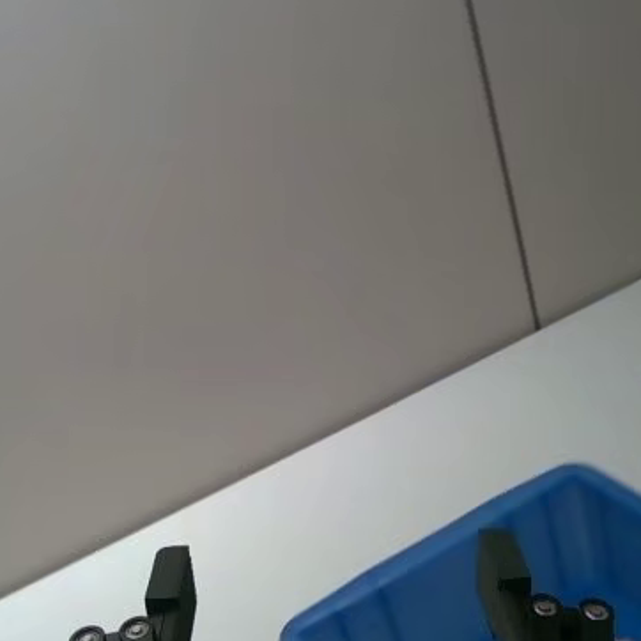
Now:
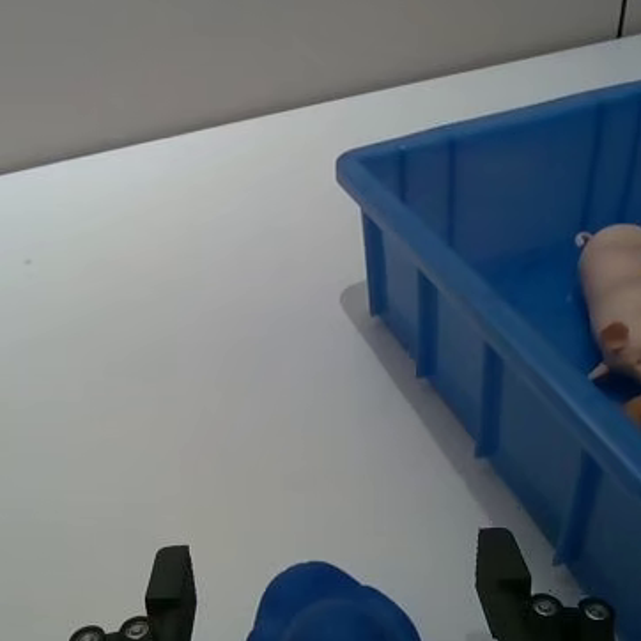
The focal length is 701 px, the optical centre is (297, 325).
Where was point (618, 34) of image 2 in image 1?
[536, 325]
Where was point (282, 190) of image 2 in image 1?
[253, 589]
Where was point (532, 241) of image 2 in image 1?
[483, 639]
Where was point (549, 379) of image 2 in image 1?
out of view
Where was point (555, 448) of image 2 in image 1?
out of view
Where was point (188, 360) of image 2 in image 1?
out of view
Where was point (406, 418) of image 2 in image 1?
out of view
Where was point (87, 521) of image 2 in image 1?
out of view
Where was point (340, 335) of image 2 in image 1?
out of view
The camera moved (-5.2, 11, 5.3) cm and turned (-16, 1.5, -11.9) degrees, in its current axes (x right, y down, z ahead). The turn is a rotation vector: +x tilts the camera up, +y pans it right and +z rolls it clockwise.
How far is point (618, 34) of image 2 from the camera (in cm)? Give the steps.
In image 1: (536, 325)
Lens distortion: small
Without the rotation = (536, 325) rotated by (16, -1.5, 11.9) degrees = (538, 176)
Shift in y = 176 - 34 = 142 px
Pixels from centre = 176 - 325 = -149 px
Depth = (focal length * move down - pixels from centre * move ahead) / shift = (701 * 11 - (-149) * 5.3) / 142 = (7711 - (-789.7)) / 142 = 8500.7 / 142 = 59.9 cm
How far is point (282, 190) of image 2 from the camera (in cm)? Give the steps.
In image 1: (253, 589)
Lens distortion: small
Without the rotation = (253, 589) rotated by (16, -1.5, 11.9) degrees = (207, 368)
Shift in y = 368 - 190 = 178 px
Pixels from centre = 368 - 325 = 43 px
Depth = (focal length * move down - pixels from centre * move ahead) / shift = (701 * 11 - 43 * 5.3) / 178 = (7711 - 227.9) / 178 = 7483.1 / 178 = 42.0 cm
